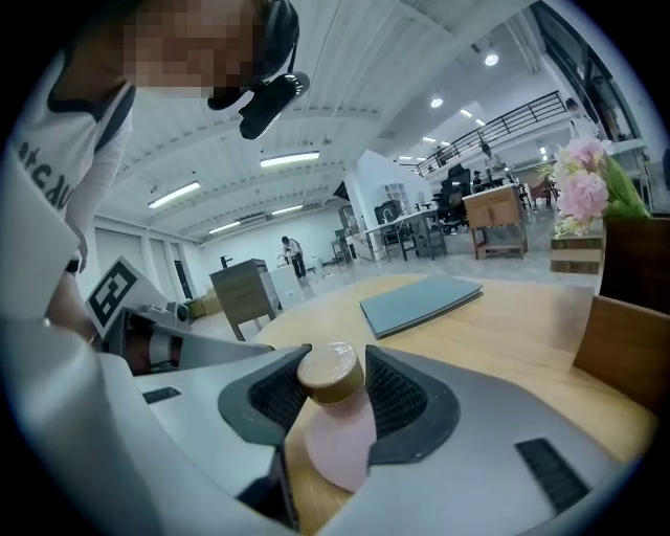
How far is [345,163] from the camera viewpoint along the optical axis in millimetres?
3801

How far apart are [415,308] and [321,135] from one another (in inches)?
141.72

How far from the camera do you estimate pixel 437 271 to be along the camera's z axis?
5.607ft

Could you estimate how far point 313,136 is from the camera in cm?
253.5

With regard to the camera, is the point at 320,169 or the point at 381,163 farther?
the point at 381,163

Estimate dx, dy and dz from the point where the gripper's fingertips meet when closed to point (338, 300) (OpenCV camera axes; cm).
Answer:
(0.9, 4.0, 35.2)

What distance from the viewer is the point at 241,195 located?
3.736 meters

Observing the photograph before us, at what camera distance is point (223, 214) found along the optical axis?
4.297m

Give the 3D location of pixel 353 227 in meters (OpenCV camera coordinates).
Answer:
(0.445, -1.206, 4.443)

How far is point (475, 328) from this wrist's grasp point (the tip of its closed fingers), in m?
0.202

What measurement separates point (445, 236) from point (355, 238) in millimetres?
2225

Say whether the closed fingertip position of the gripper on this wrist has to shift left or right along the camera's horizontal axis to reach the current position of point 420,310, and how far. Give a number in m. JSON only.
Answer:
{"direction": "right", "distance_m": 0.145}

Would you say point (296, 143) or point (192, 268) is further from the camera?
point (192, 268)

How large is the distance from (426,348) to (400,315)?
8.0 cm

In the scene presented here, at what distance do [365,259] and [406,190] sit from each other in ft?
9.615

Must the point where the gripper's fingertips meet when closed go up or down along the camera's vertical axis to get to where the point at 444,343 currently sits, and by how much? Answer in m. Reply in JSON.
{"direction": "down", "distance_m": 0.042}

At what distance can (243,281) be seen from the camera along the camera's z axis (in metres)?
1.355

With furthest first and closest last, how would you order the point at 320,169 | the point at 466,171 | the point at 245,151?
1. the point at 320,169
2. the point at 245,151
3. the point at 466,171

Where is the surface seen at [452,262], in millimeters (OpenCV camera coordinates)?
(1506, -96, 1805)

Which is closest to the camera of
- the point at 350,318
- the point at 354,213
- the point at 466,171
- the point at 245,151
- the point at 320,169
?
the point at 350,318

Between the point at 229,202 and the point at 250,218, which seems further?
the point at 250,218

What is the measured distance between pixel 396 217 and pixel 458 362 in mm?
3781

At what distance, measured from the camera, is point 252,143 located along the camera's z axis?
2.175 meters

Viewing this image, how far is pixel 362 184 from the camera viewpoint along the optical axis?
3969mm

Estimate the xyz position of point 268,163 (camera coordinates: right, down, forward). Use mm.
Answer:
(-1324, -2022, 2545)

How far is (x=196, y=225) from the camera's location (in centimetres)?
404.1

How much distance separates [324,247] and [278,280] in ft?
7.296
